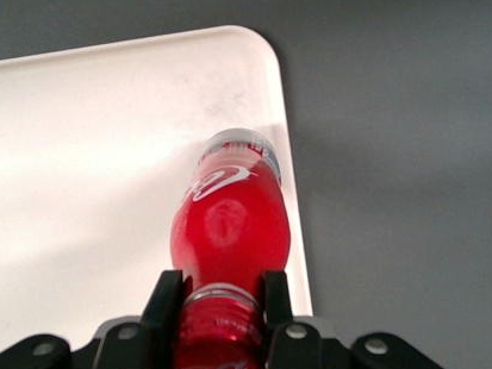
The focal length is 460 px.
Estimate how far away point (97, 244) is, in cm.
35.0
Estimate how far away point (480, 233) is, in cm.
35.3
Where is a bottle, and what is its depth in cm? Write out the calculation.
Position in the image: (231, 233)
Edges: (180, 269), (280, 269)
Size in pixels = 280 - 180 = 100 px
Real size: about 3.3 cm
Depth = focal length * real size / size in pixels = 460 * 3.3 / 100 = 15.2 cm
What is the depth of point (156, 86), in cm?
33.5
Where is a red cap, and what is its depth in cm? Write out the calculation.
Position in the image: (218, 366)
Edges: (173, 351), (260, 351)
Size in pixels = 260 - 173 = 87 px
Real size: about 2.2 cm
Depth = focal length * real size / size in pixels = 460 * 2.2 / 87 = 11.6 cm
